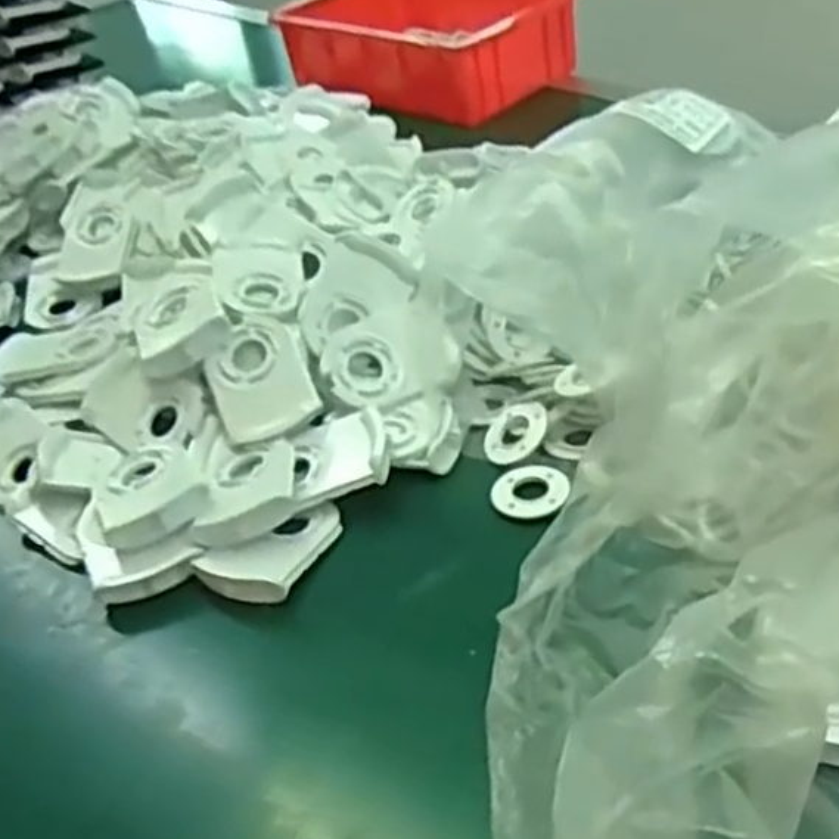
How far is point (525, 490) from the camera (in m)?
0.592
